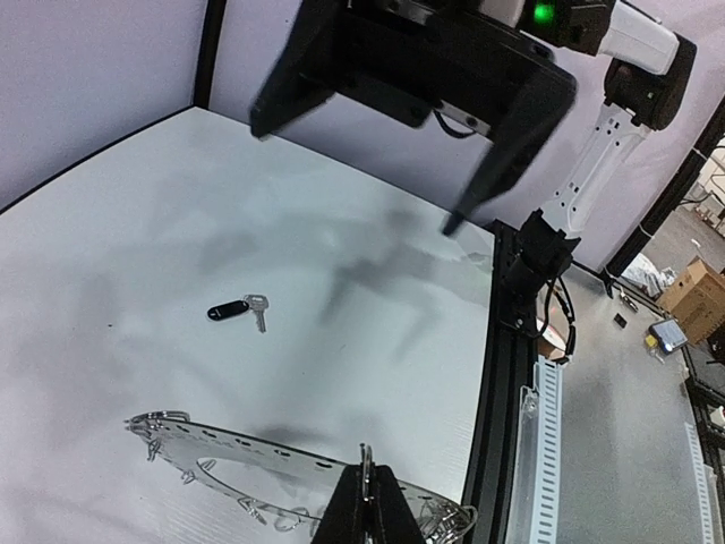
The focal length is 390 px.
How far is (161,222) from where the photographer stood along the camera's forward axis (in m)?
0.489

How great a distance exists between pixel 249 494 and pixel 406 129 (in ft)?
2.183

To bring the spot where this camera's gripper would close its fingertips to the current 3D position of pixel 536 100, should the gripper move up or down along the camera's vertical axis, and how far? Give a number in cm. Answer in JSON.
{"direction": "up", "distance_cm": 12.2}

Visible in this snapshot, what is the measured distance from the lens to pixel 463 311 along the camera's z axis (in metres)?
0.540

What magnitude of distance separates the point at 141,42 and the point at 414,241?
24.23 inches

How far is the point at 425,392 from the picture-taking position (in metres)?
0.425

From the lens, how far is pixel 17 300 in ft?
1.084

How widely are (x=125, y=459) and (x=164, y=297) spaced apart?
0.631ft

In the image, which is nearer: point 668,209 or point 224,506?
point 224,506

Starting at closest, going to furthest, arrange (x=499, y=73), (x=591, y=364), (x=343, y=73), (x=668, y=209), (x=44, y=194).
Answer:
(x=499, y=73)
(x=343, y=73)
(x=44, y=194)
(x=591, y=364)
(x=668, y=209)

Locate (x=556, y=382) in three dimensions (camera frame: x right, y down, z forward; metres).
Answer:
(0.287, 0.154, 0.488)

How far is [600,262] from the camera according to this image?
29.06 inches

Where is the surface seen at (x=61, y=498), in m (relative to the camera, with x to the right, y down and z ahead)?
(-0.249, 0.190, 0.226)

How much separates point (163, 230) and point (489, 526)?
52.9cm

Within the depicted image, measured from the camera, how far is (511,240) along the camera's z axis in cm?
74.0

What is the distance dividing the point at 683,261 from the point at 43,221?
443.8 cm

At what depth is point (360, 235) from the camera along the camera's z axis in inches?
23.49

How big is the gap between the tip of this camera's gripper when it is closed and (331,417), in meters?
0.294

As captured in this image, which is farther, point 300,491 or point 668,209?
point 668,209

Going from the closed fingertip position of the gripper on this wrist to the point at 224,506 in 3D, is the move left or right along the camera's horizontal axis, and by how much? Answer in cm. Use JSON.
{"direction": "left", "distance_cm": 11.3}

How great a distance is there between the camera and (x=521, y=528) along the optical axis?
0.324 meters

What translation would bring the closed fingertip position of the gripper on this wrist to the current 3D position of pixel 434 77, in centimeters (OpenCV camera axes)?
(3.6, -14.8, 7.6)

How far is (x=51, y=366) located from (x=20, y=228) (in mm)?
242

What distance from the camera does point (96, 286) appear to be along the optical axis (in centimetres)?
38.6

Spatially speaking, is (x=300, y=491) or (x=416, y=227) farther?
(x=416, y=227)

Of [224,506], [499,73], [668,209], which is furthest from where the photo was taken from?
[668,209]

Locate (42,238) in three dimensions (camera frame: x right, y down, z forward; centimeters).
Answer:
(-41.6, -4.7, 40.1)
